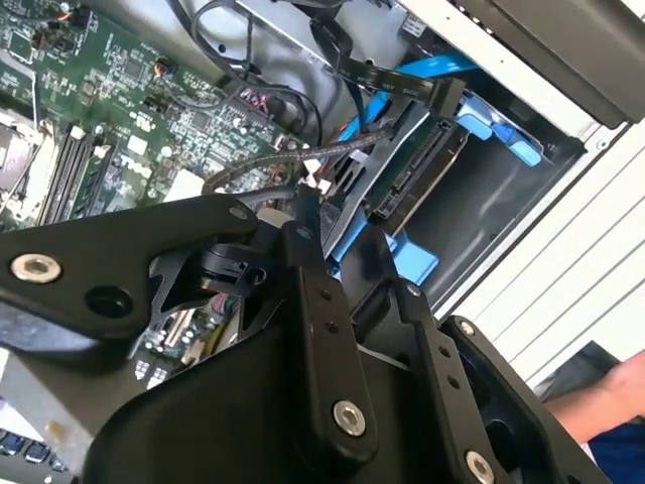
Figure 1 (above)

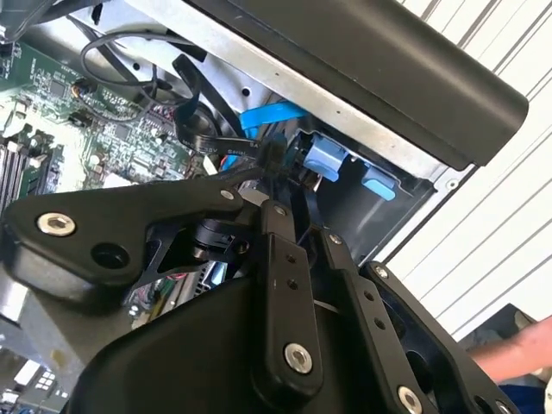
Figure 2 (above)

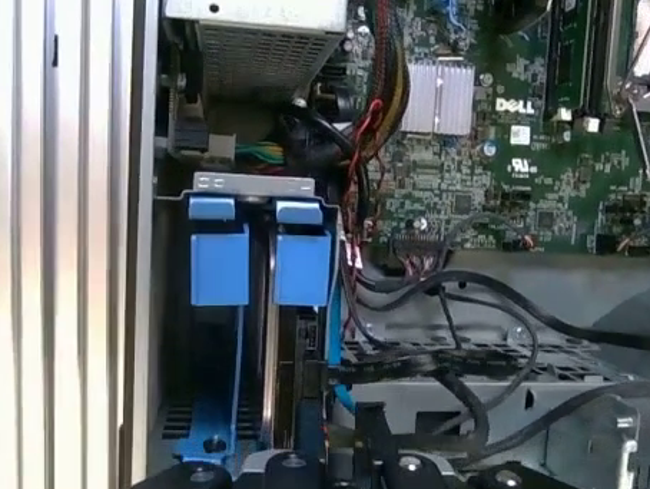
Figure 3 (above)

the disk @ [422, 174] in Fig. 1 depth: 19.4 cm
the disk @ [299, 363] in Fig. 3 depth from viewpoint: 21.2 cm
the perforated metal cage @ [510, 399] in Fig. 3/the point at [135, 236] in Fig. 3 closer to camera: the point at [135, 236] in Fig. 3
